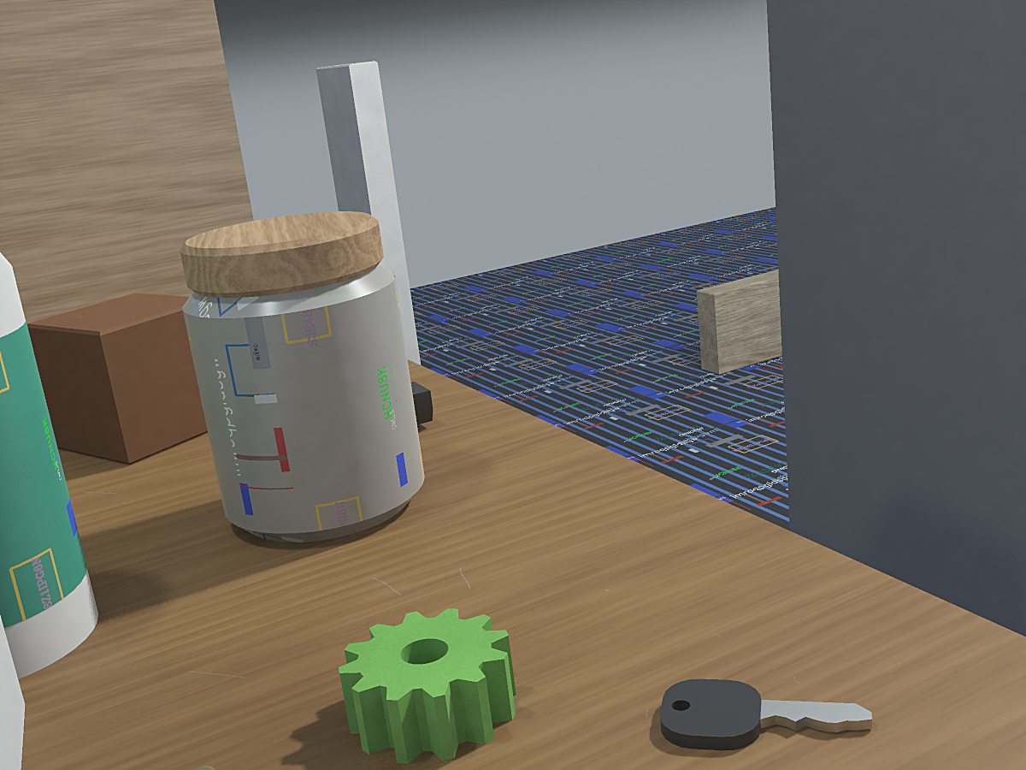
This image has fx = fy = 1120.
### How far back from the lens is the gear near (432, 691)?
Its depth is about 23.7 centimeters.

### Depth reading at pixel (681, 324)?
I'd estimate 388.0 centimeters.

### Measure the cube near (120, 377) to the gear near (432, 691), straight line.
Somewhere around 25.2 centimeters.

